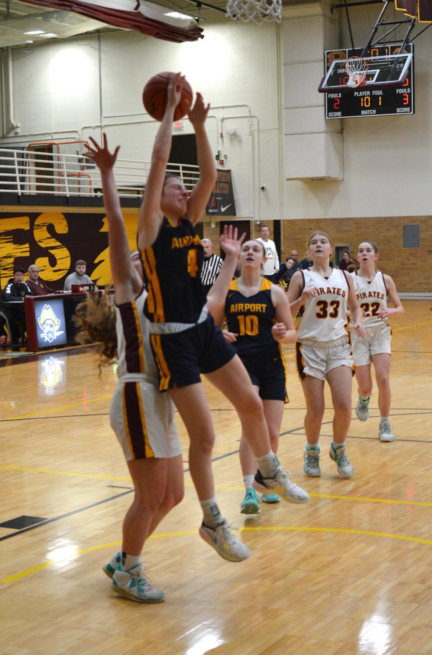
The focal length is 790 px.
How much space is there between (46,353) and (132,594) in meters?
10.5

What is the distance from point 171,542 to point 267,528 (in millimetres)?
597

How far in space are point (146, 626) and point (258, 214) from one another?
21045 mm

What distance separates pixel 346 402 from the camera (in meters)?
5.53

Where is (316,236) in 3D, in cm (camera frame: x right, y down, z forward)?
(71, -64, 557)

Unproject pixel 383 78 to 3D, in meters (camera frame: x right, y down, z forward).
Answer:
(4.25, -6.31, 20.03)

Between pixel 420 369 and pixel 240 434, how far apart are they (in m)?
4.31

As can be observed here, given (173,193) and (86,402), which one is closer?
(173,193)

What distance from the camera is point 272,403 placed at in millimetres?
4953

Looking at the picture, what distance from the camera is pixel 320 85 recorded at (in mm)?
21062

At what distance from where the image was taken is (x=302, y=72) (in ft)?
71.9

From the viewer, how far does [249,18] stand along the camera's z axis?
1127cm

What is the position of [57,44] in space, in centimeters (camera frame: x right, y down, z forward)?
(-506, -906, 2523)

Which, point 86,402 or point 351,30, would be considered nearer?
point 86,402

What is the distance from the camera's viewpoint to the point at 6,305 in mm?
14039

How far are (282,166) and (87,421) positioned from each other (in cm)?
1639

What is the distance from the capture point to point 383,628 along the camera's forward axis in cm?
327

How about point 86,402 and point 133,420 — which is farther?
point 86,402

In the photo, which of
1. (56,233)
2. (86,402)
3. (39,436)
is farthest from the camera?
(56,233)

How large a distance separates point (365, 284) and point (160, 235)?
13.3ft

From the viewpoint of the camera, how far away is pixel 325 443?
6.91m

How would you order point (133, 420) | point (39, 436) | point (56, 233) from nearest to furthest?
point (133, 420) < point (39, 436) < point (56, 233)

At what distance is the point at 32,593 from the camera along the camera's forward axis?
3803 mm
